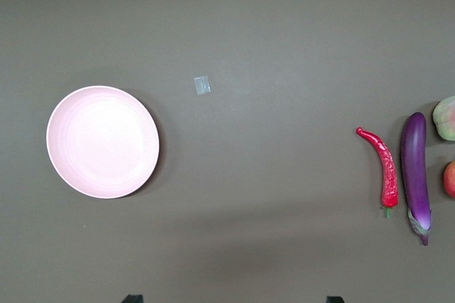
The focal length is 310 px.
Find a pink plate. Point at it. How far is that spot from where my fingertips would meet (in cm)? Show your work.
Where the fingertips would meet: pixel (236, 302), depth ~ 16.4 cm
Pink plate: pixel (102, 133), depth ~ 55.7 cm
Ahead = object depth - fingertip depth = 55.7 - 16.4 = 39.3 cm
Right of the fingertips ~ -26.8 cm
Down from the fingertips ~ -15.9 cm
Distance = sqrt(ahead**2 + right**2 + down**2) = sqrt(39.3**2 + (-26.8)**2 + (-15.9)**2) = 50.2 cm
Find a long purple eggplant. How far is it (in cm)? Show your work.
Pixel: (414, 130)
Edge pixels: (412, 115), (418, 235)
Apparent size = sqrt((418 - 412)**2 + (235 - 115)**2) = 120 px
Physical size ~ 22.2 cm
Depth = focal length * physical size / apparent size = 310 * 22.2 / 120 = 57.4 cm
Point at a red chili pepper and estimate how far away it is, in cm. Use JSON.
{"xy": [390, 191], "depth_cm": 56.2}
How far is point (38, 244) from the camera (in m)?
0.592
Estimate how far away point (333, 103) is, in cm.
56.0
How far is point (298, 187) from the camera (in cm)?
58.1
